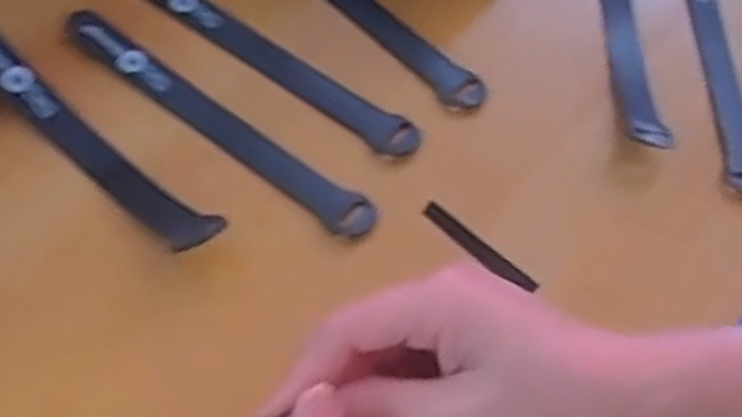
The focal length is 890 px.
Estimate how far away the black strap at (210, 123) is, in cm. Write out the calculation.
Opposite edges: (66, 21), (371, 229)
Physical size ≈ 19.1 cm
Apparent size = sqrt((371 - 66)^2 + (229 - 21)^2) = 369 px
Depth = focal length * physical size / apparent size = 890 * 19.1 / 369 = 46.1 cm
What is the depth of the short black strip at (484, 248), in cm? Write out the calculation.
Opposite edges: (425, 206), (533, 292)
Physical size ≈ 6.9 cm
Apparent size = sqrt((533 - 425)^2 + (292 - 206)^2) = 138 px
Depth = focal length * physical size / apparent size = 890 * 6.9 / 138 = 44.5 cm
